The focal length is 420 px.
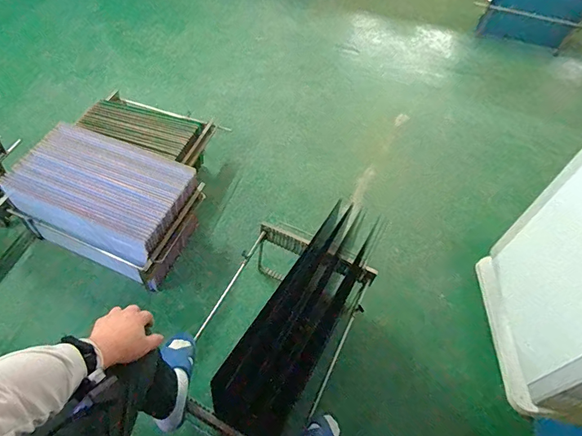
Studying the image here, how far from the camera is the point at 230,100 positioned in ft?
7.83

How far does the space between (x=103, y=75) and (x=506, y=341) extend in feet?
7.86

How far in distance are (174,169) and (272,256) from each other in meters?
0.54

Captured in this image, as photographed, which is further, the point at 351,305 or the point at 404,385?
the point at 404,385

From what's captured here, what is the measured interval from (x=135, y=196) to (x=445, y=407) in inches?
50.26

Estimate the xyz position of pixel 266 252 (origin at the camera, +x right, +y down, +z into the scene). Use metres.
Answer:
(-0.106, 0.141, 1.716)

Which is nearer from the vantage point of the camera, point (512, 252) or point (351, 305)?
point (351, 305)

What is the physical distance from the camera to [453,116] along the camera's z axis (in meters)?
2.50

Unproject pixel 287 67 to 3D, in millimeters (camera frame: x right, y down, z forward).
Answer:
(-32, -939, 2615)

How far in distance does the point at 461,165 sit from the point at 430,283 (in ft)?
2.38

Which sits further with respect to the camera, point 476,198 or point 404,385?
point 476,198

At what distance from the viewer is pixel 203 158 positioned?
1893mm

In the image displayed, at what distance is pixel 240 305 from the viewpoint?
157.3cm

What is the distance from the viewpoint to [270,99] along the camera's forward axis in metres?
2.42

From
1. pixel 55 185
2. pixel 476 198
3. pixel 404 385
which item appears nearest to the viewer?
pixel 55 185

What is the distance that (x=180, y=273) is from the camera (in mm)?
1589

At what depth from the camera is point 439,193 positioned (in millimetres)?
2052

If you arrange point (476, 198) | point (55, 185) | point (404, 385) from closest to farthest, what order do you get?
point (55, 185) < point (404, 385) < point (476, 198)

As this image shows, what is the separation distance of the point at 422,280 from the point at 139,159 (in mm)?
1246

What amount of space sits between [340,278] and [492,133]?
1.81 meters

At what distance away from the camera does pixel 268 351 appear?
0.97m

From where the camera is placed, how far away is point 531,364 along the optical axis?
4.785 feet

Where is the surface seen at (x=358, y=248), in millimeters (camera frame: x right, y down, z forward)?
(174, 82, 1158)
